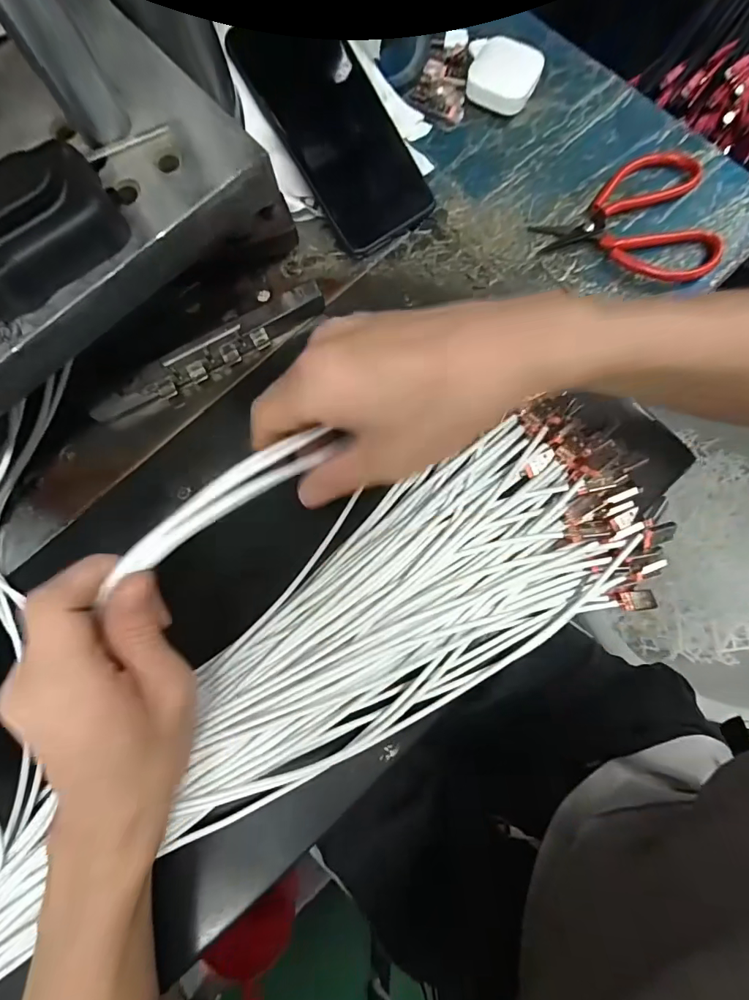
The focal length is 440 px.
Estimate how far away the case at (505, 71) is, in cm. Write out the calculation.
Edge pixels: (504, 36), (504, 117)
Physical size ≈ 6.1 cm
Size in pixels = 117 - 36 = 81 px
Depth = focal length * physical size / size in pixels = 440 * 6.1 / 81 = 33.1 cm
